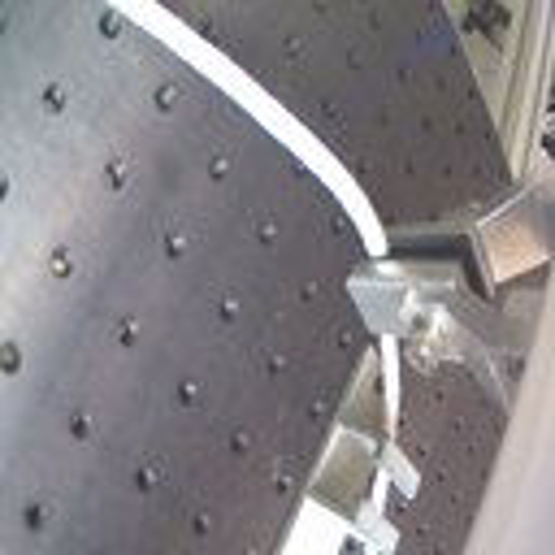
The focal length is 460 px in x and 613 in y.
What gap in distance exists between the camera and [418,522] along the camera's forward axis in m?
0.211

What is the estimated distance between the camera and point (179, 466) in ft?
0.441

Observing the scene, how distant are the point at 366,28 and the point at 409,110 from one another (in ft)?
0.123

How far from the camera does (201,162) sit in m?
0.140

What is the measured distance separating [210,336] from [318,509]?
68 mm

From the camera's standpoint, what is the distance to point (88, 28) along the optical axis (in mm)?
116

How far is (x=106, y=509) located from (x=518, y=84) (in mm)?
376

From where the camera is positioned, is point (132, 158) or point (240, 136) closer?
point (132, 158)

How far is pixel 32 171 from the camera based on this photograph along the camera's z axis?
109mm

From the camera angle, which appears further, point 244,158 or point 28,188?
point 244,158

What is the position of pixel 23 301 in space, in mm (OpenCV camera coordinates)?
(-65, 5, 107)

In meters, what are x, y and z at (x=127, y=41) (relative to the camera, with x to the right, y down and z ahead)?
(-0.043, -0.052, 0.124)

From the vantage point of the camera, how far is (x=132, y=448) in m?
0.125

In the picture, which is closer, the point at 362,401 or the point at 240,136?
the point at 240,136

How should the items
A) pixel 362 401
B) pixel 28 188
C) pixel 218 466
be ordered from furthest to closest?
1. pixel 362 401
2. pixel 218 466
3. pixel 28 188

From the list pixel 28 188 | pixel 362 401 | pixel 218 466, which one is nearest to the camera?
pixel 28 188

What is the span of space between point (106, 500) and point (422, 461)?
6.08 inches

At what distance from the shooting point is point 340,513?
0.497 ft

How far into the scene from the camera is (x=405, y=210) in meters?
0.202

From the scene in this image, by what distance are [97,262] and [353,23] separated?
0.425 ft

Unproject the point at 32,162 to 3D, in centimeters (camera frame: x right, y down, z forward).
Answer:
(-6.4, -2.3, 10.8)

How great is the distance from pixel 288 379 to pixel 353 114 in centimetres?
8.5

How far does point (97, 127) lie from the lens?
0.391 ft
